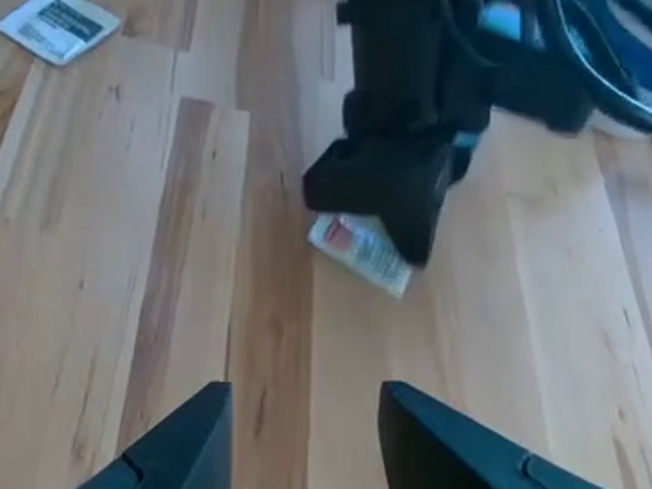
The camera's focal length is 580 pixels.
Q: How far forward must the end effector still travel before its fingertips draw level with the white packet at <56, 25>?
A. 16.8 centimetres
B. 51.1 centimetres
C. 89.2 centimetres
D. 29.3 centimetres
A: D. 29.3 centimetres
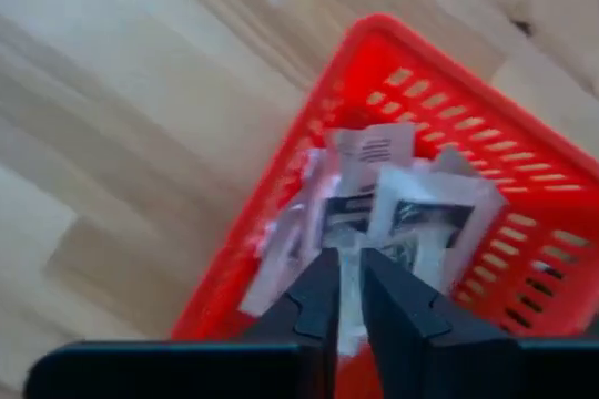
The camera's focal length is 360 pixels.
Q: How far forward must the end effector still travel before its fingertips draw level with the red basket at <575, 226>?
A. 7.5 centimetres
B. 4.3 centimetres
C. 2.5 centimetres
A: C. 2.5 centimetres
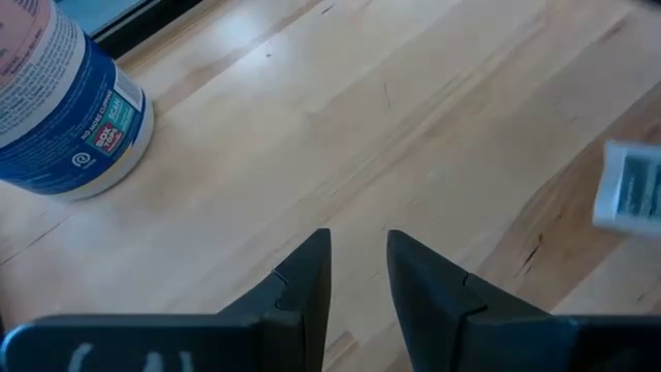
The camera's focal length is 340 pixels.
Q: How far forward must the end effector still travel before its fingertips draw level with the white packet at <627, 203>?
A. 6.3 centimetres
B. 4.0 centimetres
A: A. 6.3 centimetres
